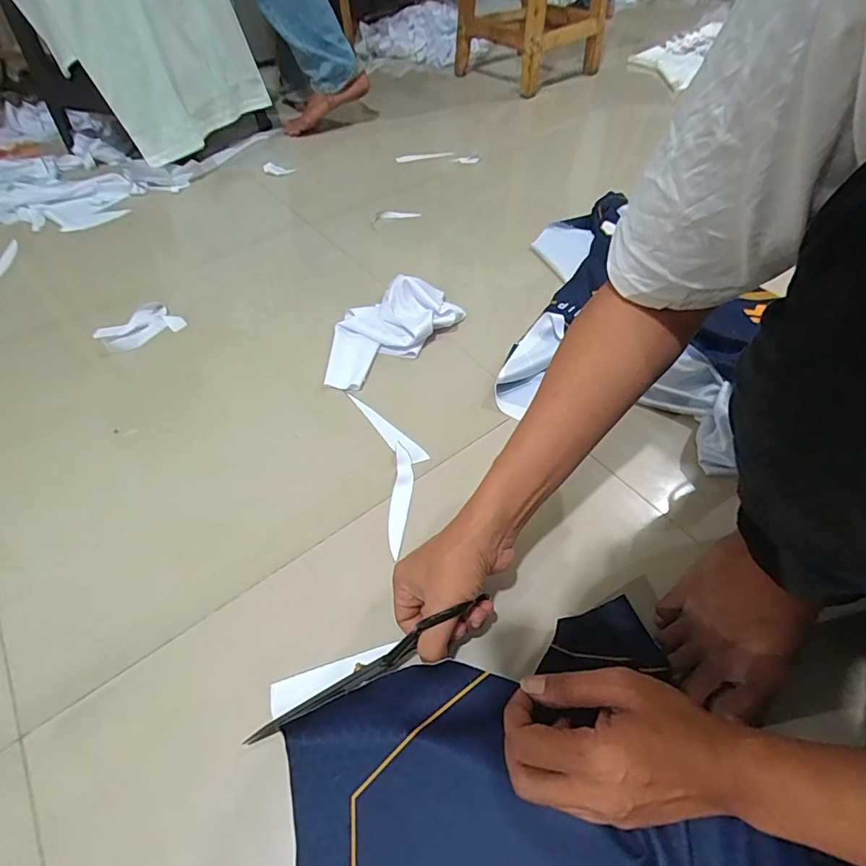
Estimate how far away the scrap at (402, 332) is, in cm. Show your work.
Opposite edges: (324, 384), (447, 300)
True size ≈ 22.1 cm
Size in the image = √((447 − 324)² + (384 − 300)²) = 149 px
Focal length ≈ 470 px
Depth = focal length × true size ÷ size in the image = 470 × 22.1 ÷ 149 = 69.7 cm
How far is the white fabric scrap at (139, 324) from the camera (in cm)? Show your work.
Opposite edges: (104, 345), (179, 315)
True size ≈ 12.3 cm
Size in the image = √((179 − 104)² + (345 − 315)²) = 81 px
Depth = focal length × true size ÷ size in the image = 470 × 12.3 ÷ 81 = 71.4 cm
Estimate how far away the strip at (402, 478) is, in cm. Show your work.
Opposite edges: (350, 393), (396, 561)
True size ≈ 21.2 cm
Size in the image = √((396 − 350)² + (561 − 393)²) = 174 px
Depth = focal length × true size ÷ size in the image = 470 × 21.2 ÷ 174 = 57.3 cm
